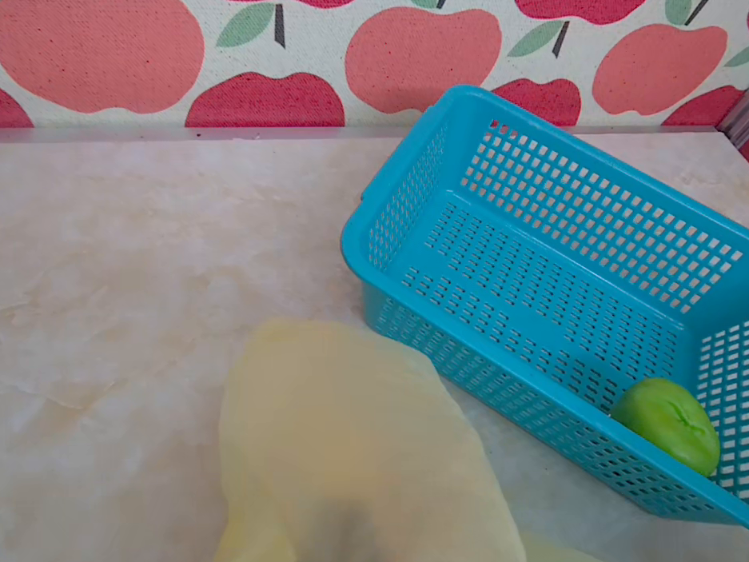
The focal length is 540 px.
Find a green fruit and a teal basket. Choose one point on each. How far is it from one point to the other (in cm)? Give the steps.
Green fruit: at (656, 409), depth: about 39.5 cm
Teal basket: at (566, 283), depth: about 54.3 cm
Difference across the image: about 7.2 cm
Depth difference = 54.3 - 39.5 = 14.8 cm
Straight-line distance = sqrt(difference across the image^2 + depth difference^2) = sqrt(7.2^2 + 14.8^2) = 16.5 cm
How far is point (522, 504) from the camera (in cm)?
40.7
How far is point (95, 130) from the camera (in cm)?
57.5
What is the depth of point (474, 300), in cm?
51.1
